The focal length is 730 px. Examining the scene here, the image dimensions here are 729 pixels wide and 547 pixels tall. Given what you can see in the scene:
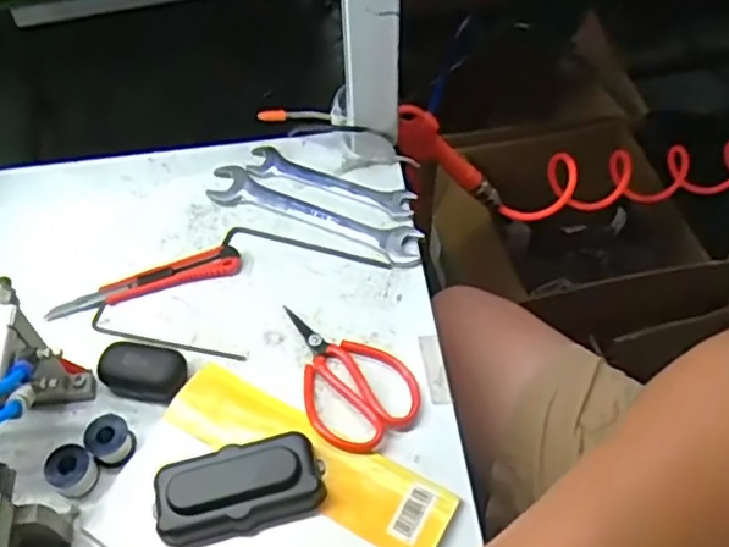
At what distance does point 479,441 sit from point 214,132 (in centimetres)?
91.6

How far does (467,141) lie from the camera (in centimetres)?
114.4

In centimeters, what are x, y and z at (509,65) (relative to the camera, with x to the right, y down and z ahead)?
(24.5, -35.2, 124.6)

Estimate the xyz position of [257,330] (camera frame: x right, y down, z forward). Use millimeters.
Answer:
(-82, 44, 555)

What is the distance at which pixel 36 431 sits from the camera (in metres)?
0.507

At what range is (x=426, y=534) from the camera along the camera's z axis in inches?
17.91

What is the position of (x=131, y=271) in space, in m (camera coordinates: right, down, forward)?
(-0.192, -0.001, 0.592)

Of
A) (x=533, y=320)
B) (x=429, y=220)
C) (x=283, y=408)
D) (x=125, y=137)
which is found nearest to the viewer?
(x=283, y=408)

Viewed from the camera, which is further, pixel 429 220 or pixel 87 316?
pixel 429 220

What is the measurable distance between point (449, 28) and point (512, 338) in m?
0.680

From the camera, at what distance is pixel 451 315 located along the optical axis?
0.674m

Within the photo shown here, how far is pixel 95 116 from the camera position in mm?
1484

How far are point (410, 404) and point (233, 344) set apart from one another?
14.2cm

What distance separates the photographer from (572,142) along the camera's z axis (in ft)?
3.759

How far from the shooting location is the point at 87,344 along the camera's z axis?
0.550 metres

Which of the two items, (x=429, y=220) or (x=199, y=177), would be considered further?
(x=429, y=220)

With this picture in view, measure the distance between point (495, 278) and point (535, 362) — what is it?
0.383 m

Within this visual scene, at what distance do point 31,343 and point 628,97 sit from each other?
38.03 inches

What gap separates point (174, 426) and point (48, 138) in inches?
49.54

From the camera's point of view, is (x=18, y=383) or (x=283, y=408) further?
(x=283, y=408)

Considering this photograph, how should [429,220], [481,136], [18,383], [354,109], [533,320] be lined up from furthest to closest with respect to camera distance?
1. [429,220]
2. [481,136]
3. [533,320]
4. [354,109]
5. [18,383]

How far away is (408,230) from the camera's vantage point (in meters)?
0.599

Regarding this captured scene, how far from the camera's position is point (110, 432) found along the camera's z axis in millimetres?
490
